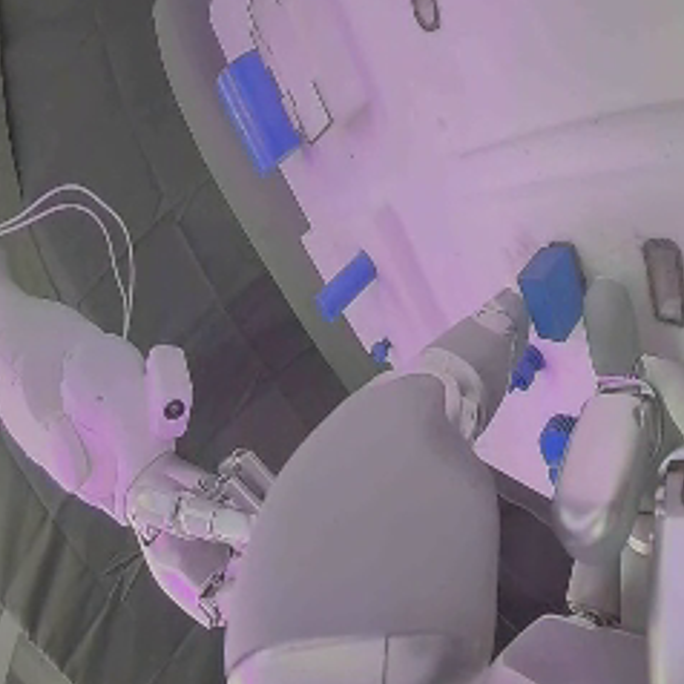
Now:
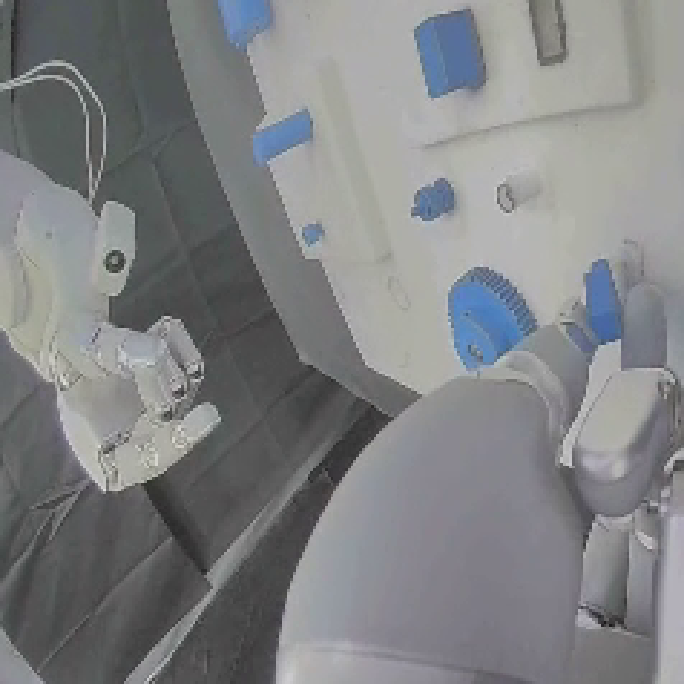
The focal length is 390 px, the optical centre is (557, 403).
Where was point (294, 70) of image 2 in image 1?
[339, 198]
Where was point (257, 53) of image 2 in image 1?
[292, 174]
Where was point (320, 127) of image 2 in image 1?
[382, 268]
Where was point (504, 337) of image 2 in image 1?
hidden
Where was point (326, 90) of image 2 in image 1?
[388, 242]
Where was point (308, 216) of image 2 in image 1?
[373, 329]
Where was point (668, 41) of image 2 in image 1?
out of view
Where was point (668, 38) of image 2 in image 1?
out of view
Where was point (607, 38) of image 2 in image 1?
out of view
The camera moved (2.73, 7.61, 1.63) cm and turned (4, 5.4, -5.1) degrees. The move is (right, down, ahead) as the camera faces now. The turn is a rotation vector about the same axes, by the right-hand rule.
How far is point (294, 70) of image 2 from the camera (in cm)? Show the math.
Same point in image 1: (339, 198)
Lens distortion: too large to triangulate
Depth by eye ~ 18.9 cm
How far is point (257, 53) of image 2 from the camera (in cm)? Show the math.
Same point in image 1: (292, 174)
Lens distortion: too large to triangulate
Depth by eye ~ 20.6 cm
